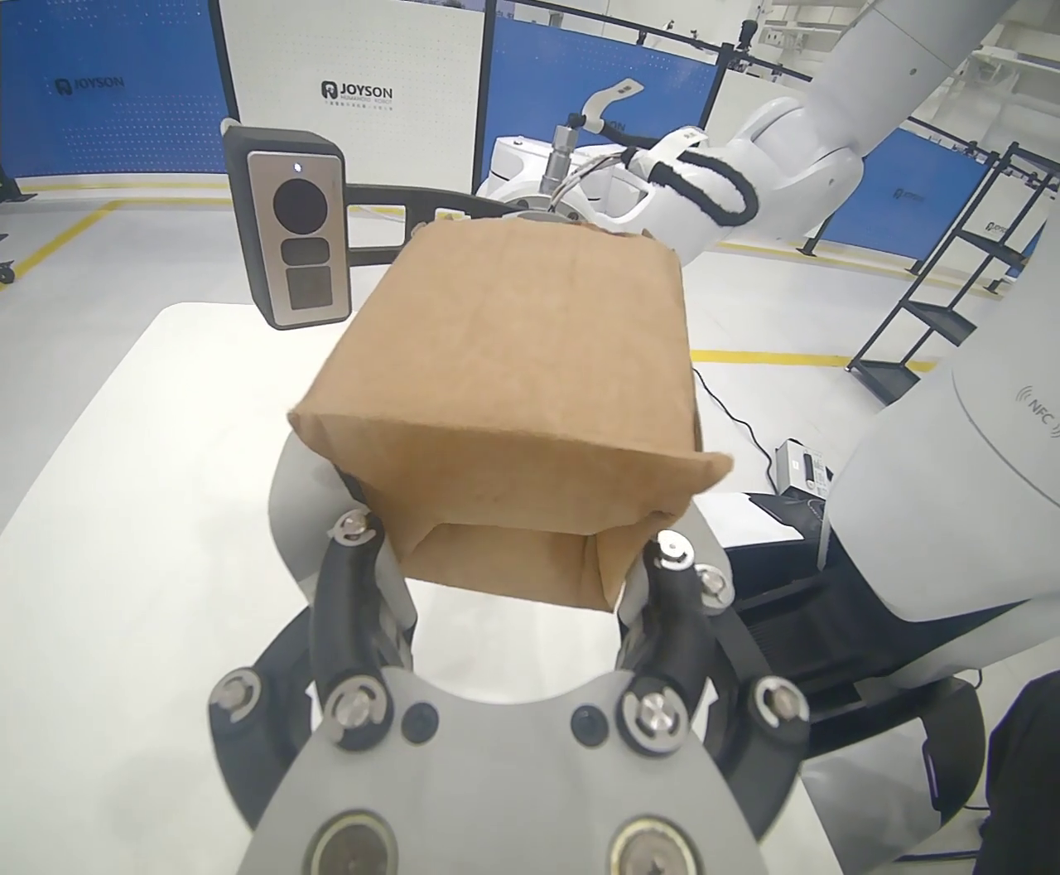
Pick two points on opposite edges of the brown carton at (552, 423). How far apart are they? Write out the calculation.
Physical span ≈ 9.3 cm
Opposite edges: (382, 279), (669, 523)
Span in pixels = sqrt((669 - 382)^2 + (523 - 279)^2) = 377 px
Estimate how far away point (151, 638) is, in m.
0.258
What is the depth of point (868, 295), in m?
2.808
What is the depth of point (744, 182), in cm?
17.0
